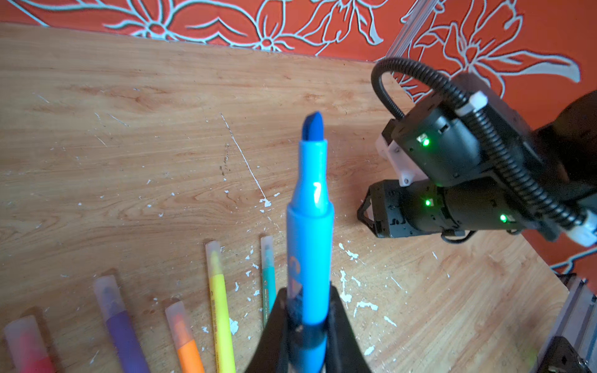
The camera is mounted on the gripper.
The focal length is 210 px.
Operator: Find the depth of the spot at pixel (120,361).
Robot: about 17.5 cm
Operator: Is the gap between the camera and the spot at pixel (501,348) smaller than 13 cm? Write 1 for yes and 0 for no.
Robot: 0
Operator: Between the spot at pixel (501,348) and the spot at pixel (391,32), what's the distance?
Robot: about 74.1 cm
